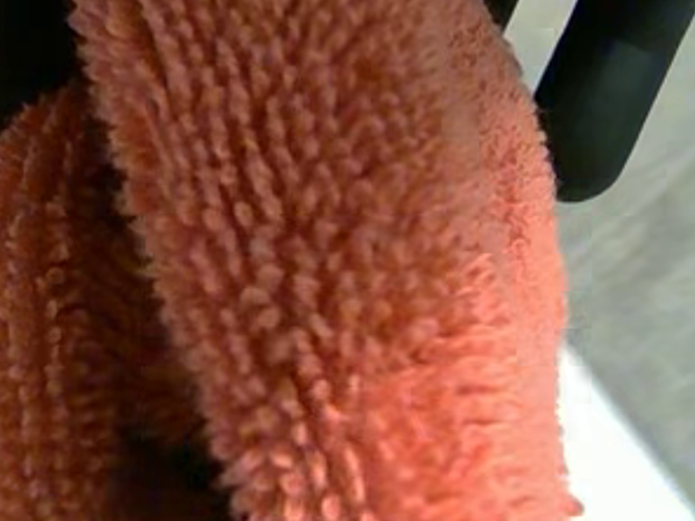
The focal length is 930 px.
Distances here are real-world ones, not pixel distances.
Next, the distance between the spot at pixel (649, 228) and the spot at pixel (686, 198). It comes to 3.1 cm.
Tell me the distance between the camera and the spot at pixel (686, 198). The depth is 63.1 cm.
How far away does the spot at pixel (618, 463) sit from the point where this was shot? Estimated at 46.9 cm.
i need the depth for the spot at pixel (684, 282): It's 62.7 cm away.
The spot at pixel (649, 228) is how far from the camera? It's about 64.1 cm away.
